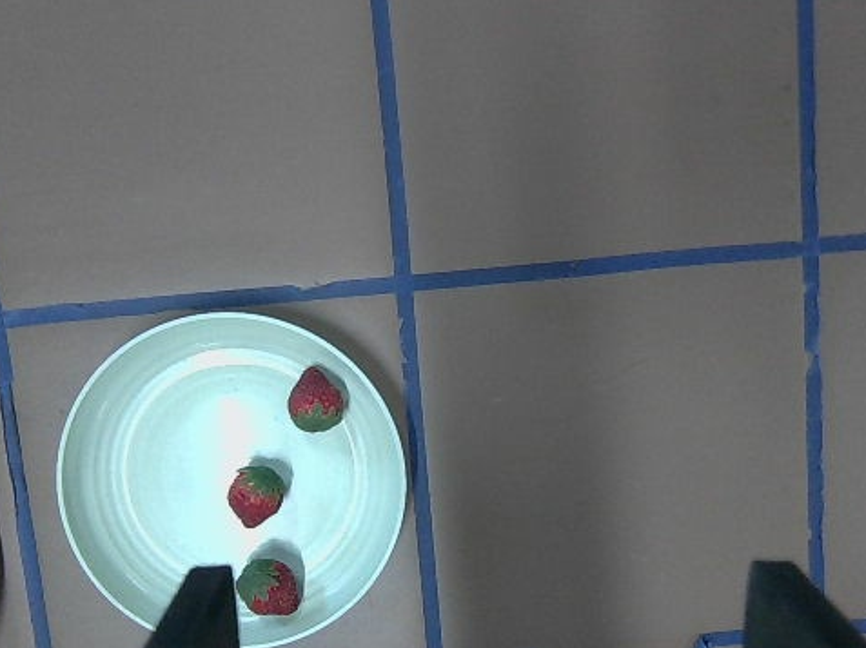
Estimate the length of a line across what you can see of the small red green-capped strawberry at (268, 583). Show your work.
Real size ≈ 3.1 cm
Opposite edges: (268, 559), (268, 614)
Size in the image = 614 − 559 = 55 px
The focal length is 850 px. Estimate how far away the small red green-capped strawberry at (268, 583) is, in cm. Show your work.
Distance from the camera = focal length × real size ÷ size in the image = 850 × 3.1 ÷ 55 = 47.9 cm
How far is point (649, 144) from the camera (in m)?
0.49
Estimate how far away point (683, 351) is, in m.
0.50
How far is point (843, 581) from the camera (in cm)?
52.4
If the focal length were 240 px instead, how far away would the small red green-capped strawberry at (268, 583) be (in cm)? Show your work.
Distance from the camera = focal length × real size ÷ size in the image = 240 × 3.1 ÷ 55 = 13.5 cm
